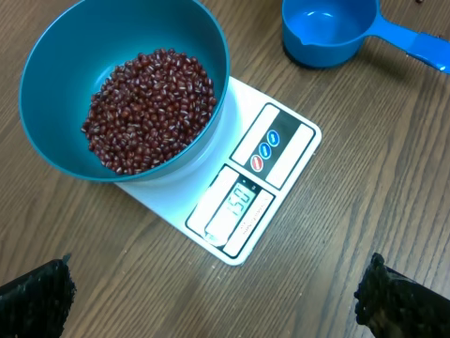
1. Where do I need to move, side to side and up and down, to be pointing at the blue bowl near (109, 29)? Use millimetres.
left by 103 millimetres and up by 66 millimetres
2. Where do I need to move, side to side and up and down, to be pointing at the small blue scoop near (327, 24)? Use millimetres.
right by 113 millimetres and up by 69 millimetres
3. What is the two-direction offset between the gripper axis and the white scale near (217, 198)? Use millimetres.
left by 4 millimetres and down by 73 millimetres
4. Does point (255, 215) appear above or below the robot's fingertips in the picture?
above
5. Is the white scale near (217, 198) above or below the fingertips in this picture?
above
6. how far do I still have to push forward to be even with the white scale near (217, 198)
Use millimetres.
166 millimetres
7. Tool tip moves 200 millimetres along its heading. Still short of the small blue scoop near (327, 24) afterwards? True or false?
true
